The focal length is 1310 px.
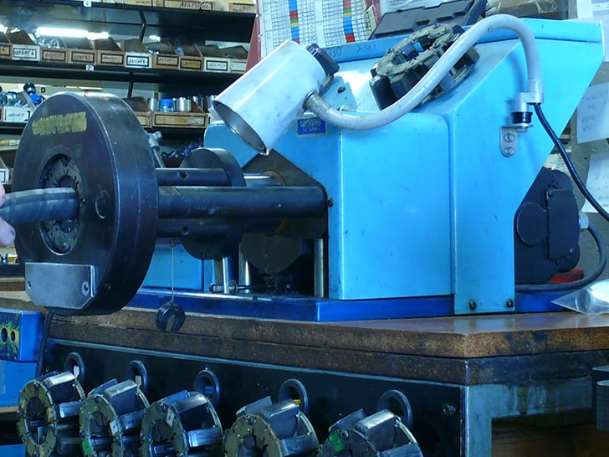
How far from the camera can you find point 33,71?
506 cm

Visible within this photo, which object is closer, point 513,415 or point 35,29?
point 513,415

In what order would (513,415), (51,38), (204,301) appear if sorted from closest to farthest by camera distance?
(513,415) → (204,301) → (51,38)

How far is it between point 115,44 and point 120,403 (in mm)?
3634

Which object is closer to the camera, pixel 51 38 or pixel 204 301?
pixel 204 301

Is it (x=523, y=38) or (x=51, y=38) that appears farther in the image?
(x=51, y=38)

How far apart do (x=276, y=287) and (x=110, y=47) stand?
354 centimetres

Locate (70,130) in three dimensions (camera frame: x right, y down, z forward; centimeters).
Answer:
(-24, -10, 135)

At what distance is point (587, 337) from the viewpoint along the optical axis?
4.97 ft

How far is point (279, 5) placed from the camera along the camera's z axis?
2642 millimetres

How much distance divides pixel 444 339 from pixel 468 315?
1.15 feet

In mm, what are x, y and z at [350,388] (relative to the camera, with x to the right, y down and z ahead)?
(51, 180, 1487)

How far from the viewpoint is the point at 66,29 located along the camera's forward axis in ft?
17.9

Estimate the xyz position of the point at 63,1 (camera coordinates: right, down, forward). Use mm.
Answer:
(-928, -881, 4995)

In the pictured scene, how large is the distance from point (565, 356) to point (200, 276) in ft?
1.84

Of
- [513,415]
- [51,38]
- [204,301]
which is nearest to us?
[513,415]

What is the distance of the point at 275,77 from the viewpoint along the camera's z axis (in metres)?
1.62

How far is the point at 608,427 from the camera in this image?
126 centimetres

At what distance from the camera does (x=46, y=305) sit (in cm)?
142

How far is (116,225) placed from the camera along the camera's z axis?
1.28 meters

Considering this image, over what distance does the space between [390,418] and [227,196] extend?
12.6 inches

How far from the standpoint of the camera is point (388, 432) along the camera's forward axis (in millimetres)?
1385

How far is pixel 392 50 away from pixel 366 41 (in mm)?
140
